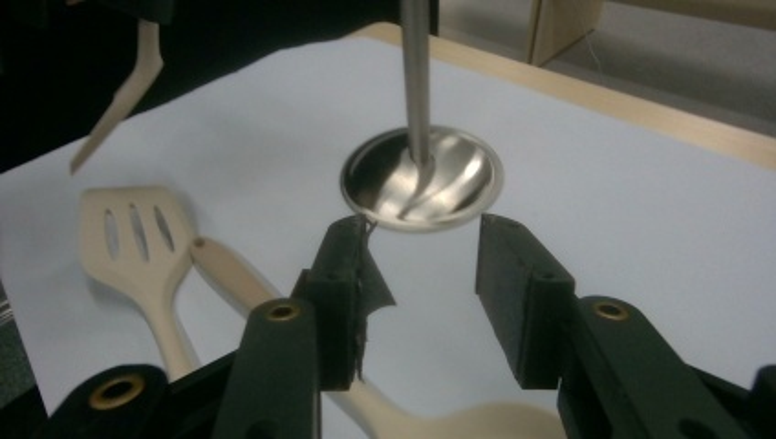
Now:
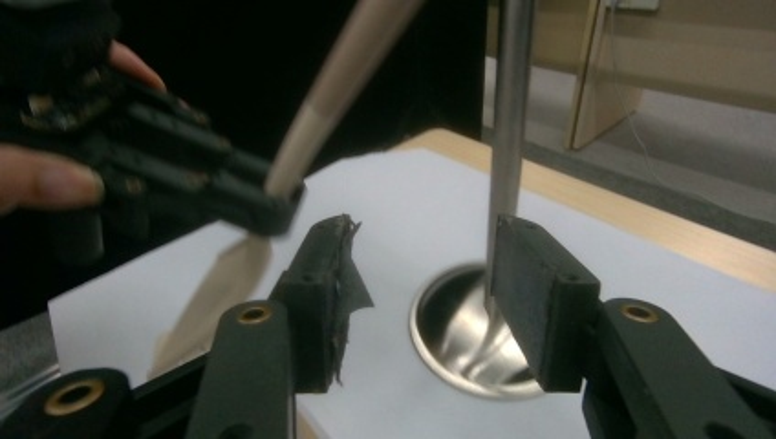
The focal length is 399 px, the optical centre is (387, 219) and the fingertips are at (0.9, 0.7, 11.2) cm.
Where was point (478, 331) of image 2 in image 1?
[409, 186]
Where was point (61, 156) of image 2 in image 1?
out of view
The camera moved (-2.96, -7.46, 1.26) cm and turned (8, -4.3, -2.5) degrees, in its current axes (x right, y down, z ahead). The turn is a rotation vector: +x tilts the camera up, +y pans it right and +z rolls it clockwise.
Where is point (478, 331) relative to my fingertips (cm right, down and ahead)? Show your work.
Same point in image 1: (409, 186)
Lens distortion: small
Corrected for the turn = (409, 186) rotated by (-8, 4.3, 2.5) degrees = (439, 243)
Shift in y = 243 - 331 = -88 px
Pixels from centre = 243 - 219 = 24 px
Depth = (focal length * move down - pixels from centre * move ahead) / shift = (399 * (-7.46) - 24 * 1.26) / (-88) = (-2976.54 - 30.24) / (-88) = -3006.78 / (-88) = 34.2 cm
Right of the camera = (x - centre x) * depth / focal length = (478 - 387) * 34.2 / 399 = 7.8 cm
Down from the camera = (y - centre y) * depth / focal length = (331 - 219) * 34.2 / 399 = 9.6 cm
Offset = (right, down, depth) - fingertips = (7.8, 9.6, 34.2) - (0.9, 0.7, 11.2) = (6.9, 8.9, 23.0) cm
Is that point where the fingertips would close? no
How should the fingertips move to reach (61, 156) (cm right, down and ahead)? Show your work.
Same point in image 1: out of view, so can't triangulate
Estimated depth ~ 15.7 cm
Right of the camera ~ -13.0 cm
Down from the camera ~ -2.5 cm
Offset = (right, down, depth) - fingertips = (-13.0, -2.5, 15.7) - (0.9, 0.7, 11.2) = (-13.9, -3.2, 4.5) cm
Is that point where the fingertips would close? no
